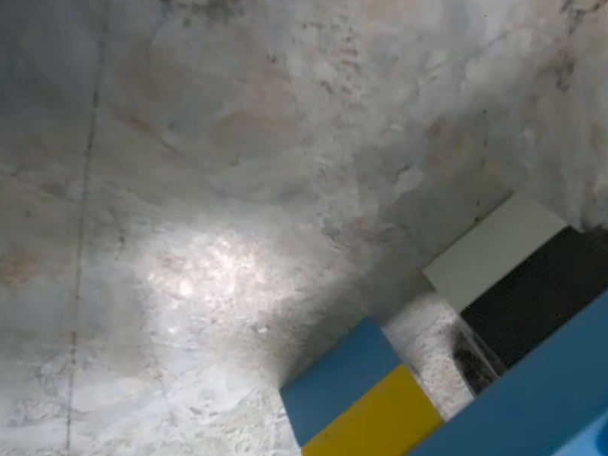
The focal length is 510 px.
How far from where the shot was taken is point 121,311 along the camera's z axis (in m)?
0.113

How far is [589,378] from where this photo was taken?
3.59 inches

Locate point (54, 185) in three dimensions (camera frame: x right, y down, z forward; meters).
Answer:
(-0.045, -0.007, 0.100)

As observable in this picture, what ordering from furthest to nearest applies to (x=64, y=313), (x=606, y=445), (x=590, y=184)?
(x=590, y=184) → (x=64, y=313) → (x=606, y=445)

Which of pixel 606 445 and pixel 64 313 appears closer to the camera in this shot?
pixel 606 445

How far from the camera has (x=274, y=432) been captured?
139 millimetres

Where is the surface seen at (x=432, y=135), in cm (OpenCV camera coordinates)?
(3.0, -1.9, 11.7)

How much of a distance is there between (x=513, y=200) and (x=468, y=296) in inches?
1.11

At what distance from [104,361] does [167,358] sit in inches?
0.52

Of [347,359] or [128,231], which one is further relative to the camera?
[347,359]

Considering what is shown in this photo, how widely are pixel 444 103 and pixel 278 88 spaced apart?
38mm

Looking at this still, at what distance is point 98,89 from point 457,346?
0.111 metres

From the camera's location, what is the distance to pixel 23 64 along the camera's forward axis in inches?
3.59

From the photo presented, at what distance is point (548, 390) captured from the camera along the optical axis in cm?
9.3

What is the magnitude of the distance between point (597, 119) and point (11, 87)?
130 millimetres

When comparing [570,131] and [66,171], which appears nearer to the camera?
[66,171]

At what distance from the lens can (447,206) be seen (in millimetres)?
126

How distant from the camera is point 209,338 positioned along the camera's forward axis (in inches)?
4.78

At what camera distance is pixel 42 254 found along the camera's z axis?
103 millimetres

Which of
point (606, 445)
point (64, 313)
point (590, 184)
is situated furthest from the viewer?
point (590, 184)

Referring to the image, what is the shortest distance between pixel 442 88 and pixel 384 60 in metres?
0.016

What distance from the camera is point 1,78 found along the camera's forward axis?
91 mm

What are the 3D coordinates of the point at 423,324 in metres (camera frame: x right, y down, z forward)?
(0.034, 0.026, 0.139)
